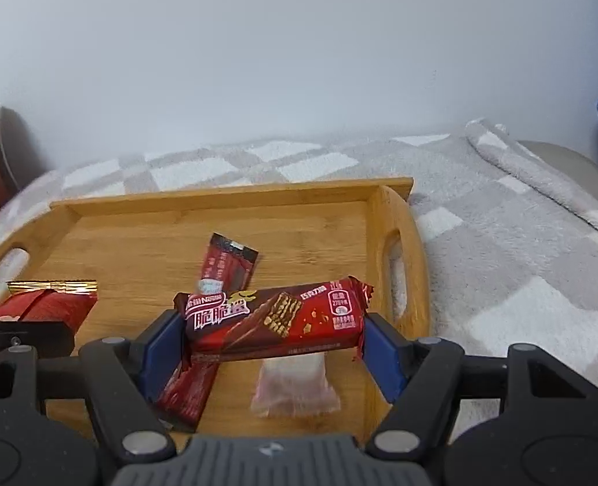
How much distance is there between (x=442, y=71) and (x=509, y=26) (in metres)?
0.112

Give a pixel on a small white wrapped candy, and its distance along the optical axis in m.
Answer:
(293, 382), 0.215 m

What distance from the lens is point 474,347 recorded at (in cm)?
24.3

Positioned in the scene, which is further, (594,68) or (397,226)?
(594,68)

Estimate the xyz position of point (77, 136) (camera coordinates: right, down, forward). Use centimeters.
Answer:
(-36.6, -17.3, 63.2)

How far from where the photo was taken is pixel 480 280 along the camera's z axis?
29.0cm

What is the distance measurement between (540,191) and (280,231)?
0.847ft

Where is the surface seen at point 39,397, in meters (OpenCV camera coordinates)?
(-0.049, 0.030, 0.068)

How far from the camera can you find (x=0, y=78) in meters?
0.575

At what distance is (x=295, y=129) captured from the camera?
58.8cm

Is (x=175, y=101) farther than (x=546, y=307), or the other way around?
(x=175, y=101)

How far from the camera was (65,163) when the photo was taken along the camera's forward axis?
66.8cm

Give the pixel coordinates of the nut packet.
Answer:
(46, 309)

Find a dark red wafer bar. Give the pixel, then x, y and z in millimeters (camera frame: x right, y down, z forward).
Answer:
(278, 319), at (-7, 26, 143)

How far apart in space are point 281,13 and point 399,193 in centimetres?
29.8

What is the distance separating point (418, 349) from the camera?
0.099m

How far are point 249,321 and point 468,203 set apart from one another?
0.971ft

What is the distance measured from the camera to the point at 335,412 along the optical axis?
0.211 metres

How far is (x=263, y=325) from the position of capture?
141 mm
